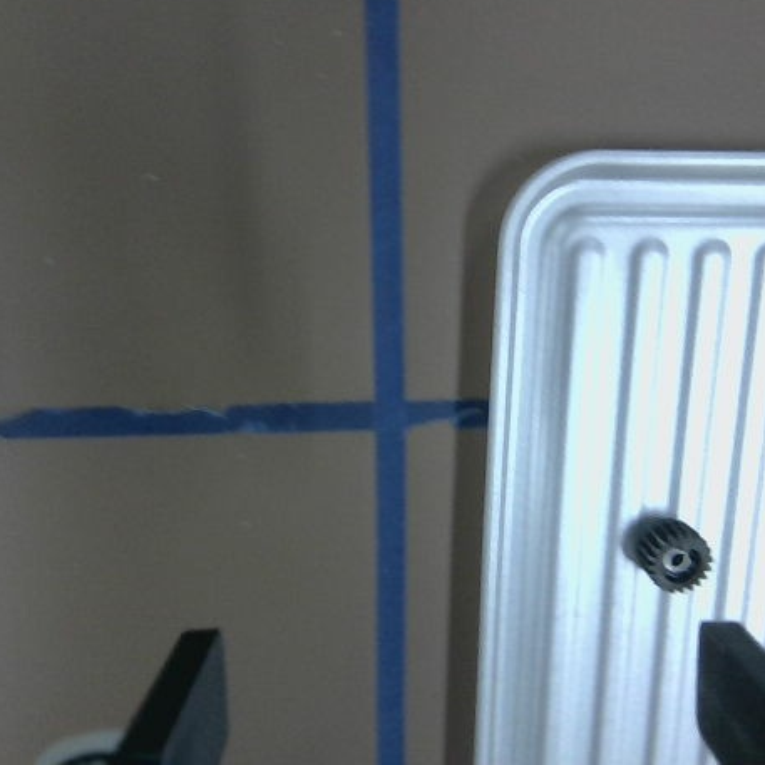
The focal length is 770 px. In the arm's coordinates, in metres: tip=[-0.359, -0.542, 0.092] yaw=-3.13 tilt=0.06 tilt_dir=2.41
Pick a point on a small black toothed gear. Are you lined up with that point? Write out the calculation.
Small black toothed gear: pixel (668, 551)
Where the gripper would land: (423, 502)
Gap right in the picture ≈ 0.079 m
Gap up in the picture ≈ -0.016 m
Picture right, in the arm's axes = (cos(yaw), sin(yaw)) = (cos(-3.13), sin(-3.13)) = (-1.000, -0.012)
Picture up, in the arm's axes = (-sin(yaw), cos(yaw)) = (0.012, -1.000)
Move = gap right × picture right + gap up × picture up = 0.079 × (-1.000, -0.012) + (-0.016) × (0.012, -1.000) = (-0.079, 0.015) m
Target = tip + move = (-0.359, -0.542) + (-0.079, 0.015) = (-0.438, -0.527) m
Length of the move = √((-0.079)² + 0.015²) = 0.080 m
Lined up (within 0.02 m)? 0.080 ≥ 0.02, so no
